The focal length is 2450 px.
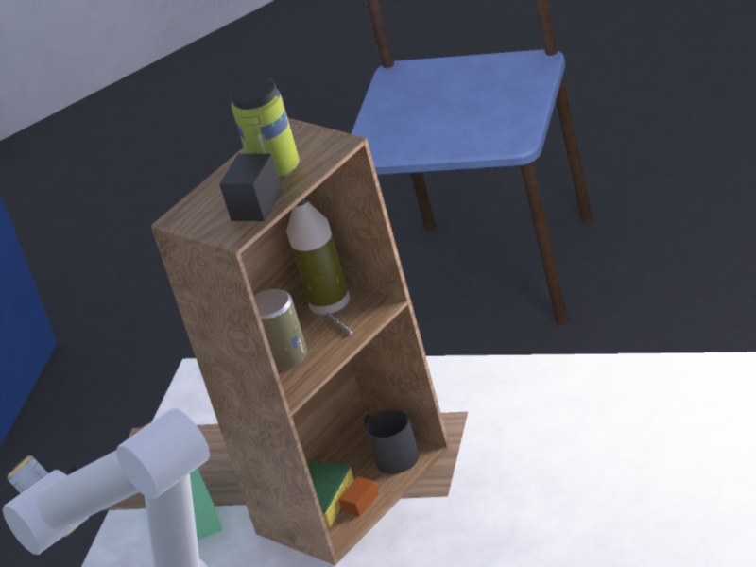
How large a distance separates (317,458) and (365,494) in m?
0.148

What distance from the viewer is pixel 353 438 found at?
414.7cm

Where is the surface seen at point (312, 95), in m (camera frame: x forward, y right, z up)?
(6.420, -0.172, 0.492)

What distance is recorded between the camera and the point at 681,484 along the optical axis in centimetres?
388.3

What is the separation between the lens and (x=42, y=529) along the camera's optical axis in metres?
3.604

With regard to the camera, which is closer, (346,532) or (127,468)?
(127,468)

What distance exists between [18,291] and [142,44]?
132.0 cm

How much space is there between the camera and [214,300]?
12.025 feet

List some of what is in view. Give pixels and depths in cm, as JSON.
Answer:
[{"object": "can", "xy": [281, 328], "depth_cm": 377.3}, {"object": "jar", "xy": [264, 122], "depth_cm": 361.8}]

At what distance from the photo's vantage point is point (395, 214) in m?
5.889

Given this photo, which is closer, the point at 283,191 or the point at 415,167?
the point at 283,191

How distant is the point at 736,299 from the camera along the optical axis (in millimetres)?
5333

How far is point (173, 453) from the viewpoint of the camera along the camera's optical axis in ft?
10.991

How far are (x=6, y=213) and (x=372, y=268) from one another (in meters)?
1.844

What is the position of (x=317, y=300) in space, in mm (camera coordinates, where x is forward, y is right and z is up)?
(3901, -96, -26)

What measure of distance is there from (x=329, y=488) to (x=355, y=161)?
0.574 meters

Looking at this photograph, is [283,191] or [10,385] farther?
[10,385]

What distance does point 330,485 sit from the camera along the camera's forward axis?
400.1cm
